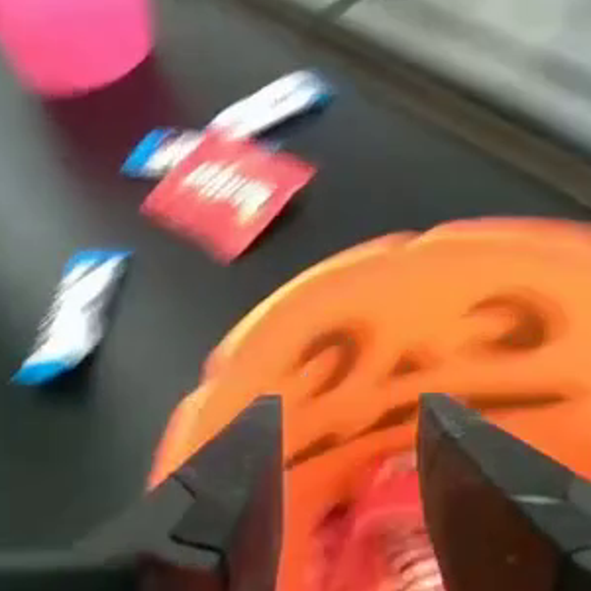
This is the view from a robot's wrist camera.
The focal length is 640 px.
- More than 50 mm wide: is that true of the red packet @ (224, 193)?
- yep
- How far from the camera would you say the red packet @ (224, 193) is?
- The camera sees the red packet @ (224, 193) at a depth of 407 mm.
